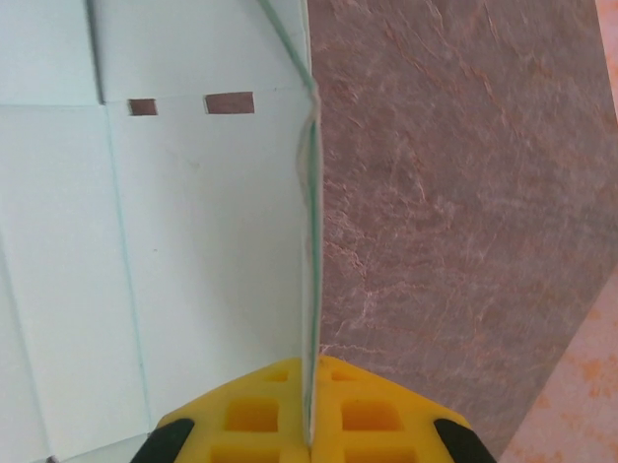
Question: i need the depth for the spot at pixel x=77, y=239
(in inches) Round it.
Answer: About 6 inches.

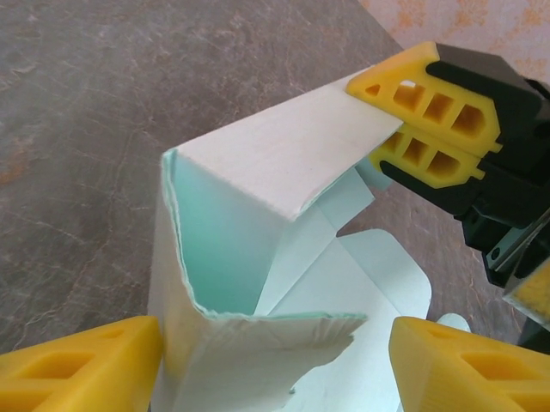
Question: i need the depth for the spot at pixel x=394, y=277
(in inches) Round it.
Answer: About 11 inches.

